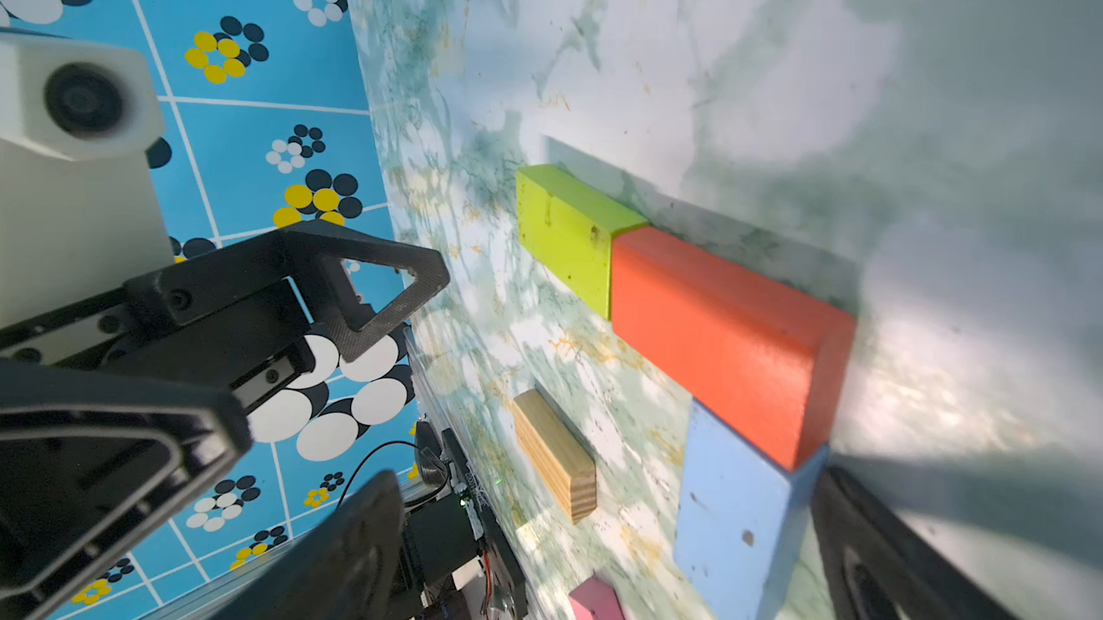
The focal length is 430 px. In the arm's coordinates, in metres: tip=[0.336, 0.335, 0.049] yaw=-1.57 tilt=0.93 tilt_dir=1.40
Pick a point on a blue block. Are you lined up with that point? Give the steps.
Blue block: at (743, 506)
Going straight down, the gripper lands at: (716, 418)
Gap right in the image ≈ 0.020 m
Gap up in the image ≈ -0.002 m
Image right, in the arm's axes = (cos(yaw), sin(yaw)) = (cos(-1.57), sin(-1.57)) = (0.001, -1.000)
Image up, in the arm's axes = (-sin(yaw), cos(yaw)) = (1.000, 0.001)
Move = gap right · image right + gap up · image up = 0.020 · (0.001, -1.000) + (-0.002) · (1.000, 0.001) = (-0.002, -0.020) m
Target = tip + move = (0.336, 0.335) + (-0.002, -0.020) = (0.334, 0.315) m
Length of the move = √((-0.002)² + (-0.020)²) = 0.02010 m
Lined up (within 0.02 m)? 0.02010 ≥ 0.02, so no
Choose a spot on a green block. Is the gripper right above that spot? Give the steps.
Green block: at (573, 221)
Going straight down, the gripper lands at: (716, 418)
Gap right in the image ≈ -0.045 m
Gap up in the image ≈ 0.045 m
Image right, in the arm's axes = (cos(yaw), sin(yaw)) = (cos(-1.57), sin(-1.57)) = (0.001, -1.000)
Image up, in the arm's axes = (-sin(yaw), cos(yaw)) = (1.000, 0.001)
Move = gap right · image right + gap up · image up = -0.045 · (0.001, -1.000) + 0.045 · (1.000, 0.001) = (0.045, 0.045) m
Target = tip + move = (0.336, 0.335) + (0.045, 0.045) = (0.381, 0.380) m
Length of the move = √(0.045² + 0.045²) = 0.064 m
Lined up (within 0.02 m)? 0.064 ≥ 0.02, so no
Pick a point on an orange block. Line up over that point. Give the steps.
Orange block: at (752, 344)
Going straight down, the gripper lands at: (716, 418)
Gap right in the image ≈ 0.018 m
Gap up in the image ≈ 0.036 m
Image right, in the arm's axes = (cos(yaw), sin(yaw)) = (cos(-1.57), sin(-1.57)) = (0.001, -1.000)
Image up, in the arm's axes = (-sin(yaw), cos(yaw)) = (1.000, 0.001)
Move = gap right · image right + gap up · image up = 0.018 · (0.001, -1.000) + 0.036 · (1.000, 0.001) = (0.036, -0.018) m
Target = tip + move = (0.336, 0.335) + (0.036, -0.018) = (0.372, 0.317) m
Length of the move = √(0.036² + (-0.018)²) = 0.040 m
Lined up before the move (within 0.02 m)? 0.040 ≥ 0.02, so no
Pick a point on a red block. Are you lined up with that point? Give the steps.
Red block: at (594, 602)
Going straight down, the gripper lands at: (716, 418)
Gap right in the image ≈ -0.053 m
Gap up in the image ≈ -0.130 m
Image right, in the arm's axes = (cos(yaw), sin(yaw)) = (cos(-1.57), sin(-1.57)) = (0.001, -1.000)
Image up, in the arm's axes = (-sin(yaw), cos(yaw)) = (1.000, 0.001)
Move = gap right · image right + gap up · image up = -0.053 · (0.001, -1.000) + (-0.130) · (1.000, 0.001) = (-0.130, 0.053) m
Target = tip + move = (0.336, 0.335) + (-0.130, 0.053) = (0.206, 0.388) m
Length of the move = √((-0.130)² + 0.053²) = 0.140 m
Lined up (within 0.02 m)? 0.140 ≥ 0.02, so no
